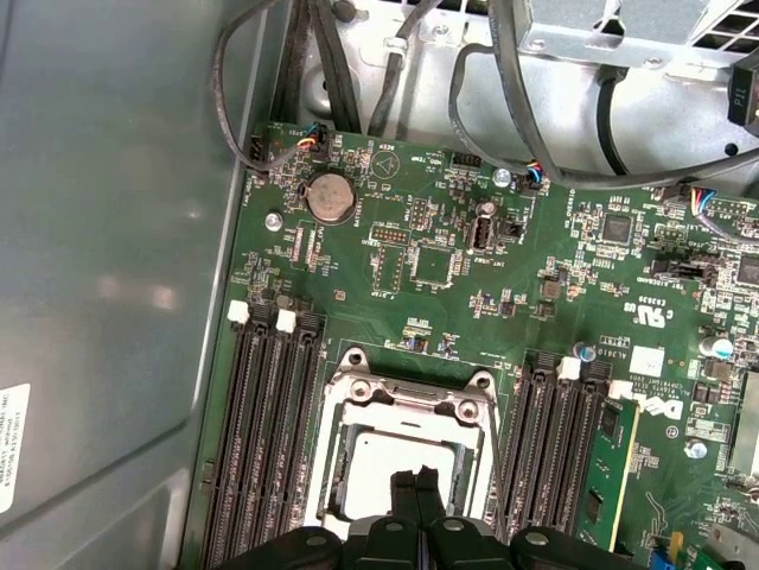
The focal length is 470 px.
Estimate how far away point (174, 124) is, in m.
0.15
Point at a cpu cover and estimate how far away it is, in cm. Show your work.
Position in the image: (403, 398)
Edges: (318, 436), (494, 467)
Apparent size = √((494 - 318)² + (467 - 436)²) = 179 px
True size ≈ 7.7 cm
Depth = focal length · true size / apparent size = 470 · 7.7 / 179 = 20.2 cm
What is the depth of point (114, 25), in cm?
11.4
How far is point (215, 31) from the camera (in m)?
0.16
